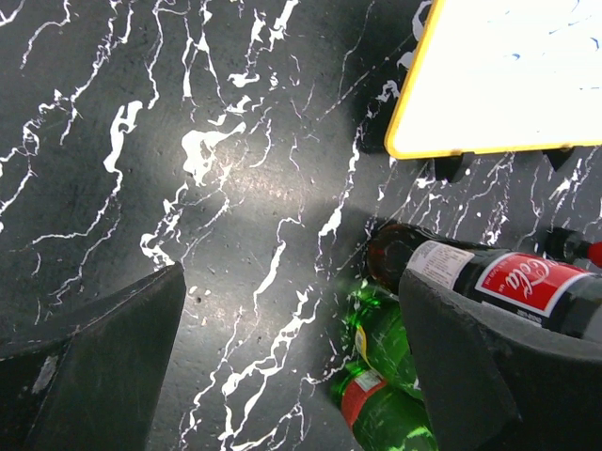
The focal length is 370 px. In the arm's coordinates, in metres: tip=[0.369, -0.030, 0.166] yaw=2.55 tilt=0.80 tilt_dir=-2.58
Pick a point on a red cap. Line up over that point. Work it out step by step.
Red cap: at (594, 251)
Spot straight below the gripper: (219, 224)
Offset right in the image ≈ 0.381 m
Offset up in the image ≈ -0.040 m
Image right, in the arm's axes = (cos(yaw), sin(yaw)) = (cos(2.55), sin(2.55)) = (-0.830, 0.558)
Image up, in the arm's axes = (-sin(yaw), cos(yaw)) = (-0.558, -0.830)
Move = offset right × image right + offset up × image up = 0.381 × (-0.830, 0.558) + (-0.040) × (-0.558, -0.830) = (-0.294, 0.246) m
Goal = tip + move = (0.369, -0.030) + (-0.294, 0.246) = (0.075, 0.216) m
Distance to move = √((-0.294)² + 0.246²) = 0.383 m
Already lined up (within 0.02 m)? 0.383 ≥ 0.02, so no
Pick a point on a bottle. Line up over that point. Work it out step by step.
Bottle: at (552, 295)
Spot straight below the gripper: (219, 224)
Offset right in the image ≈ 0.135 m
Offset up in the image ≈ -0.020 m
Image right, in the arm's axes = (cos(yaw), sin(yaw)) = (cos(2.55), sin(2.55)) = (-0.830, 0.558)
Image up, in the arm's axes = (-sin(yaw), cos(yaw)) = (-0.558, -0.830)
Move = offset right × image right + offset up × image up = 0.135 × (-0.830, 0.558) + (-0.020) × (-0.558, -0.830) = (-0.101, 0.092) m
Goal = tip + move = (0.369, -0.030) + (-0.101, 0.092) = (0.268, 0.062) m
Distance to move = √((-0.101)² + 0.092²) = 0.137 m
Already lined up (within 0.02 m)? 0.137 ≥ 0.02, so no
